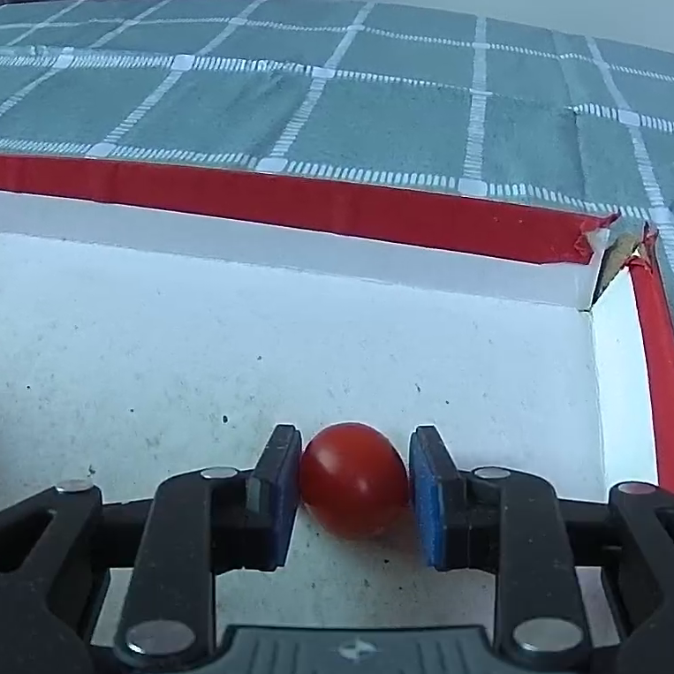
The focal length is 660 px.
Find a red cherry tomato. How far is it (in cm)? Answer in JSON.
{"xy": [354, 488], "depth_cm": 12.6}
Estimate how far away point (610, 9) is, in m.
0.877
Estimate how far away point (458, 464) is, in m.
0.174
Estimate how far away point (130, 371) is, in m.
0.195
